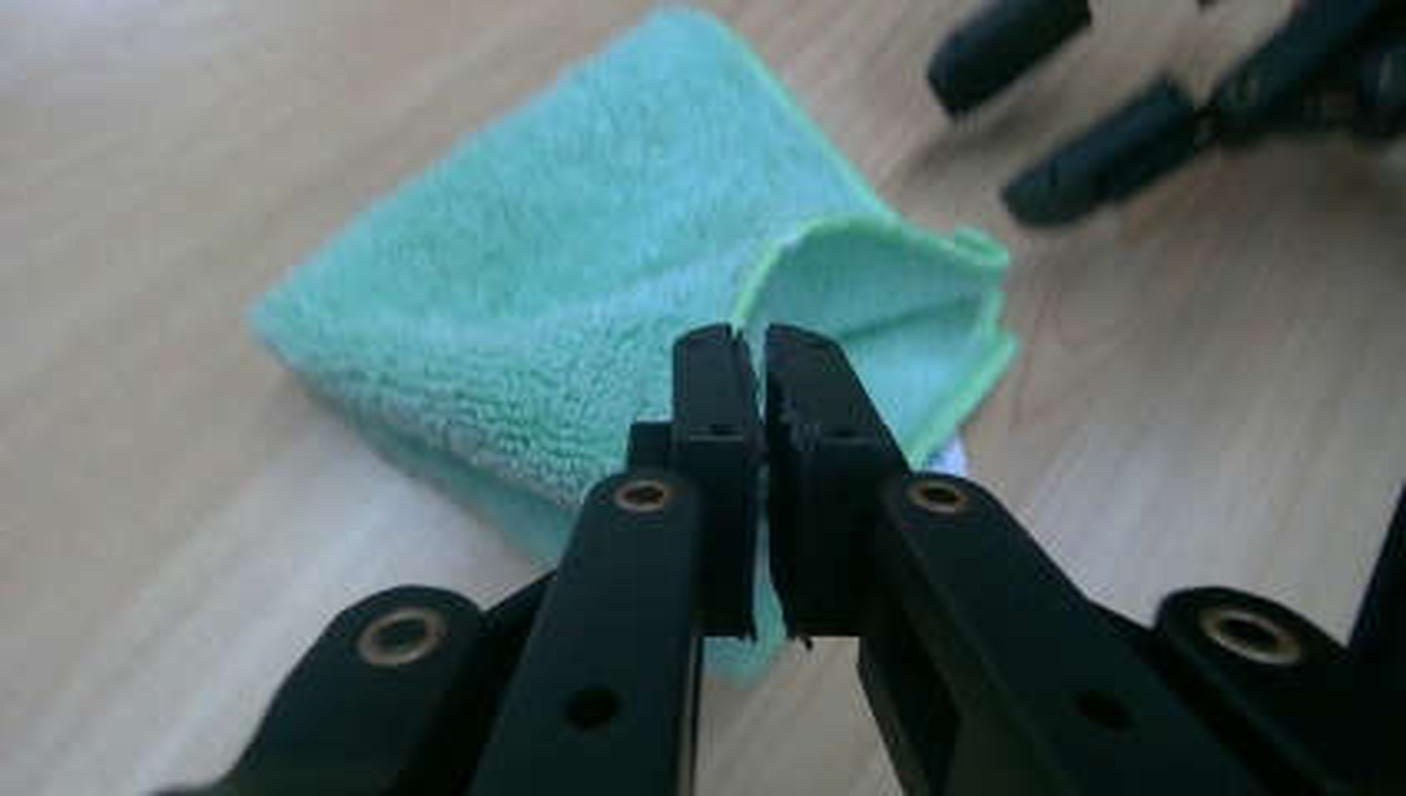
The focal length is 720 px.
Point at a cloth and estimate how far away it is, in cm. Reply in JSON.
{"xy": [548, 313], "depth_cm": 15.1}
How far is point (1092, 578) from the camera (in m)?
0.18
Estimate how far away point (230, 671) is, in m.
0.14
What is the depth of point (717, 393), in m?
0.10
